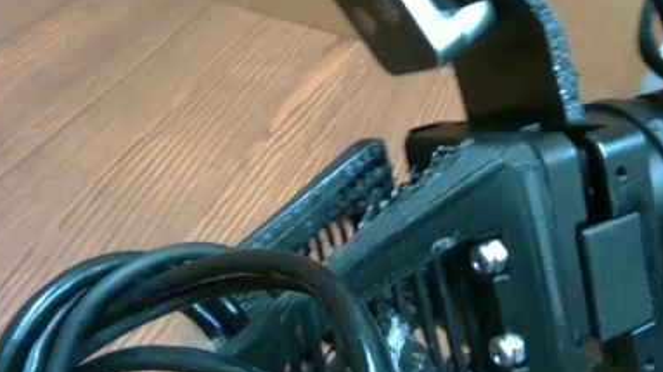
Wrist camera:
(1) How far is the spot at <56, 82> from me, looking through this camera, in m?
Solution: about 0.715 m
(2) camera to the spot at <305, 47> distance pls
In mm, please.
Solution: about 826 mm
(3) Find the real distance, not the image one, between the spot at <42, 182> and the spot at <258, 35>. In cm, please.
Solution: about 37.1 cm
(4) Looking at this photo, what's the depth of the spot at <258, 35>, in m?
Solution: about 0.837 m
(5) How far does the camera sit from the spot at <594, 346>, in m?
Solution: about 0.126 m
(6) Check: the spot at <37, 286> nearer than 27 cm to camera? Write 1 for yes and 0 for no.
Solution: 0
